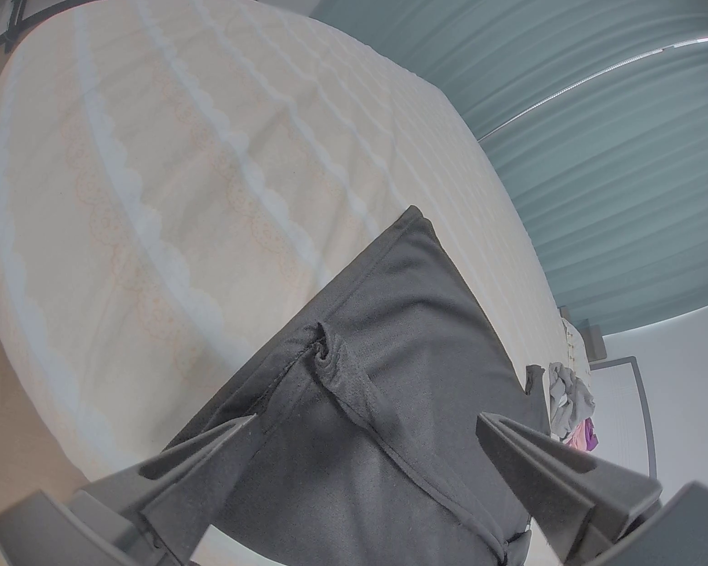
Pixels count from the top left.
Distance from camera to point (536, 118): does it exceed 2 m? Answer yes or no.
no
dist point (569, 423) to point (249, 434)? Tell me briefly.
The actual distance between point (569, 423) and point (249, 434) is close to 0.757 m.
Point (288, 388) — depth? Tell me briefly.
The camera sees point (288, 388) at a depth of 0.120 m.
